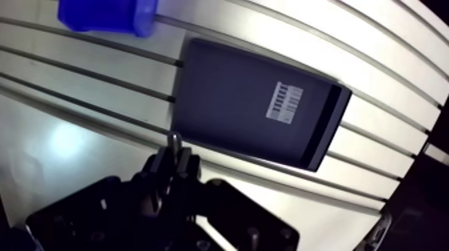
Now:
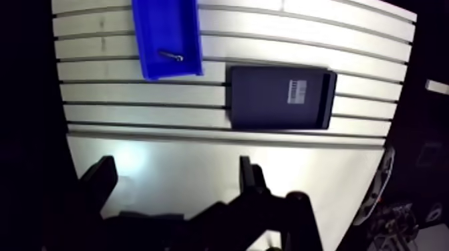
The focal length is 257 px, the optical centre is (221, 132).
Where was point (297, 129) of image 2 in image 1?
[271, 161]
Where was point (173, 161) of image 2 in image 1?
[87, 157]
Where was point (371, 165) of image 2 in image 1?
[358, 233]
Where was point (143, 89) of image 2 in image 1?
[69, 46]
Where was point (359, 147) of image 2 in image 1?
[350, 206]
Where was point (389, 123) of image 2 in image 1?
[396, 183]
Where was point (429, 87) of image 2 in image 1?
[426, 151]
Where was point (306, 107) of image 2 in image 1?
[292, 130]
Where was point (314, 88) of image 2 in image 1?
[312, 104]
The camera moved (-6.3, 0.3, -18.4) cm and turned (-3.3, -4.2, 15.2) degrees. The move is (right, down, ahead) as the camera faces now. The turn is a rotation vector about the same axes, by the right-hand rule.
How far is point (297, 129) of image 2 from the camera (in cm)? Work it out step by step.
Same point in image 1: (271, 161)
Lens distortion: small
Without the rotation = (271, 161) rotated by (3.3, 4.2, -15.2) degrees = (294, 130)
Disparity in x = 294 - 297 = -3 px, too small to triangulate
Depth ≈ 52.4 cm
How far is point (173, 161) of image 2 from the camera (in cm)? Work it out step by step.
Same point in image 1: (87, 157)
Lens distortion: too large to triangulate
Depth ≈ 57.1 cm
